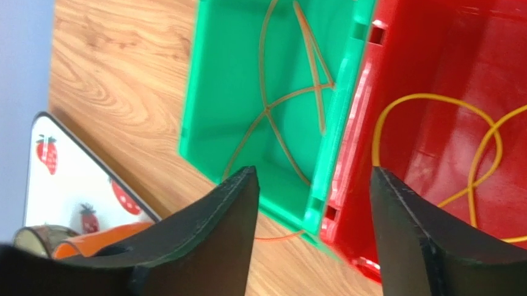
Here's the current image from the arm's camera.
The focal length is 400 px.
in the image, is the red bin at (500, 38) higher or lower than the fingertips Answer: higher
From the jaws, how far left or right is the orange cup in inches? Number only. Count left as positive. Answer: +8.3
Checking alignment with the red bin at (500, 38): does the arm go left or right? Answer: right
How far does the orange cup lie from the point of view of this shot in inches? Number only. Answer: 14.1
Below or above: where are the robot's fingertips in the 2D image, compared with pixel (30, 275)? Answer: above
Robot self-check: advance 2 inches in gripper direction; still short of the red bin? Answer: yes
